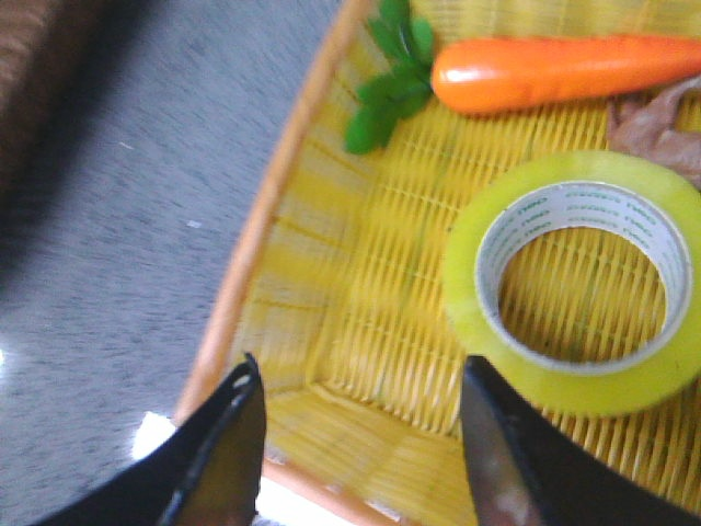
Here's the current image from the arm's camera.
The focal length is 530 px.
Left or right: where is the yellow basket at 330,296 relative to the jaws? Left.
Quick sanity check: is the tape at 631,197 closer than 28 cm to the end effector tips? yes
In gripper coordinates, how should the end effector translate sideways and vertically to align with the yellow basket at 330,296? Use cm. You'd move 1.2 cm left and 5.4 cm down.
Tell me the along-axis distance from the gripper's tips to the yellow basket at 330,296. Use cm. 16.6 cm from the fingertips.
